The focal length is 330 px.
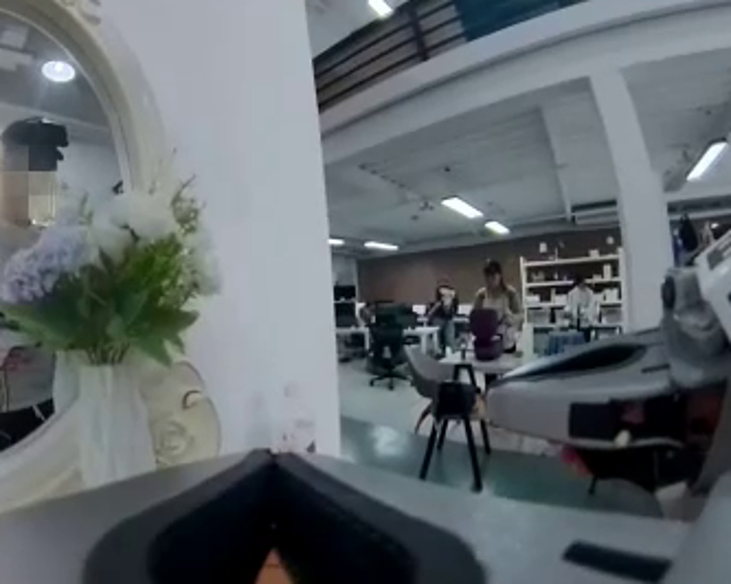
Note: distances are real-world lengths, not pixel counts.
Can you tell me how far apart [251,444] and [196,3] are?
30.97 inches

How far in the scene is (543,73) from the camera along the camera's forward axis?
205.0cm

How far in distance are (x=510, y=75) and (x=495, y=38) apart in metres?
0.313

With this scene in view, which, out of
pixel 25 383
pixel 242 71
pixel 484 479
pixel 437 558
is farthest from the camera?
pixel 484 479

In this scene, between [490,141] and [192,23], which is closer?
[192,23]

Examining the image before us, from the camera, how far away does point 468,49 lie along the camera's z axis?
2.241 metres

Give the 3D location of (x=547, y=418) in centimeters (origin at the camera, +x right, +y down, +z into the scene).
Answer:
(9.1, 6.0, 15.6)

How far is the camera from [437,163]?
3.772m

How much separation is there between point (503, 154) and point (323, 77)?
2.172 meters

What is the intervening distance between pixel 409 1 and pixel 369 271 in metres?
3.920

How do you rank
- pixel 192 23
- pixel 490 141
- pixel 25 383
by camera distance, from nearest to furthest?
pixel 25 383
pixel 192 23
pixel 490 141

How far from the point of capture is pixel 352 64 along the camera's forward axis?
300.9cm

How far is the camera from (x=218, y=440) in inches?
16.11

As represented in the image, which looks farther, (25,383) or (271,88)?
(271,88)

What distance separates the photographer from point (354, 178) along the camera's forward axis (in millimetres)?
3883

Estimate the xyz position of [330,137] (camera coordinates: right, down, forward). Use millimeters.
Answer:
(-294, -1518, 3067)

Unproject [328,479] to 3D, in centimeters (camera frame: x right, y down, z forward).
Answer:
(-0.8, 5.3, 8.6)

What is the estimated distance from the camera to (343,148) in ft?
9.885

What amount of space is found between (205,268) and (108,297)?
0.093m

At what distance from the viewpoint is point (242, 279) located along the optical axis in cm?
50.6

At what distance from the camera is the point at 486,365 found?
2943 millimetres

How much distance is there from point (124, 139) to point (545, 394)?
1.595ft

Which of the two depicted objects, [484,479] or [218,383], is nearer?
[218,383]
